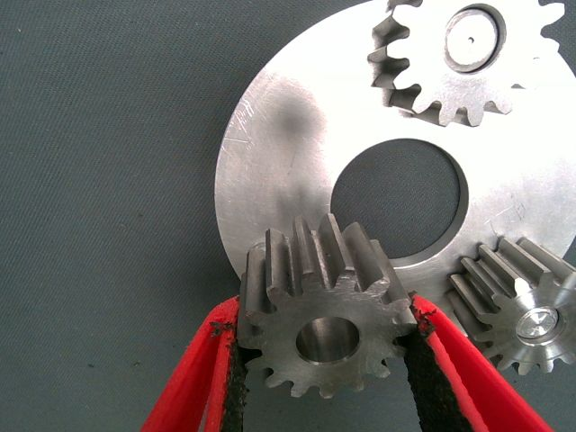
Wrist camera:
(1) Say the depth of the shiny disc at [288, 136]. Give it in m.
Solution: 0.119 metres
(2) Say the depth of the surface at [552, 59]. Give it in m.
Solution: 0.108 metres
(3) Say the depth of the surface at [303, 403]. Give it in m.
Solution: 0.177 metres
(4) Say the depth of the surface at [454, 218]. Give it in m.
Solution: 0.134 metres
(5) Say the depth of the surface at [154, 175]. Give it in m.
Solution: 0.134 metres
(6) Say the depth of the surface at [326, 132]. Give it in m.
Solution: 0.118 metres
